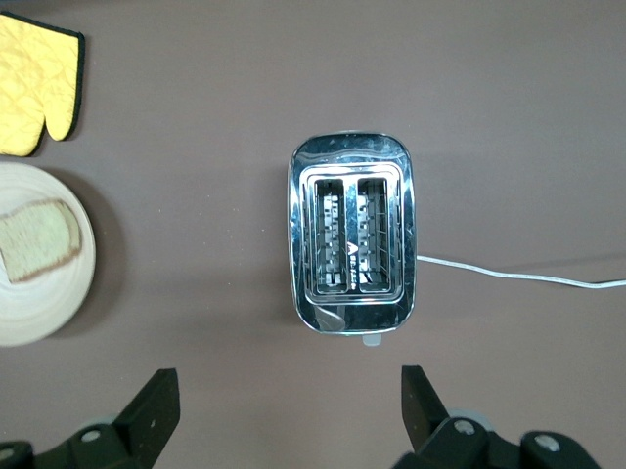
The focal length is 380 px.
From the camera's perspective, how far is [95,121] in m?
0.648

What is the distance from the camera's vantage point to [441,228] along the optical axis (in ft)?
2.075

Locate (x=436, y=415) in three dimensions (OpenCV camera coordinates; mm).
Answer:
(37, 55, 114)

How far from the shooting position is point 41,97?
0.635 m

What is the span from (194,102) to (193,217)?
195 mm

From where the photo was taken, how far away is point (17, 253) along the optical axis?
0.644m

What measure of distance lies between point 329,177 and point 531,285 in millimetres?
417

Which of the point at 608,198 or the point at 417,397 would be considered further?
the point at 608,198

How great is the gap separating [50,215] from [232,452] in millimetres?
519

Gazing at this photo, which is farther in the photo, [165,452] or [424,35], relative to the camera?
[165,452]

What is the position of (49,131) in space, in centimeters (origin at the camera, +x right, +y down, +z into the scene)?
(-45.5, -17.9, 64.1)

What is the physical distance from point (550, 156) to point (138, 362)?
788 millimetres

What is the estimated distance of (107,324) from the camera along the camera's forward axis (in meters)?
0.667

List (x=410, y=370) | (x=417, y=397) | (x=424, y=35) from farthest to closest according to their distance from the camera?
1. (x=424, y=35)
2. (x=410, y=370)
3. (x=417, y=397)

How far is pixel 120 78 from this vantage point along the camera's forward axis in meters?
0.641

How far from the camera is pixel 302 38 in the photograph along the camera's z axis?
0.624 metres

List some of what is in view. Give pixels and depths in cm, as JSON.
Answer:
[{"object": "toaster", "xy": [353, 233], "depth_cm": 46.3}, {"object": "plate", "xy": [39, 312], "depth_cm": 64.7}]

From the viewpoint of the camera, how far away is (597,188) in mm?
618
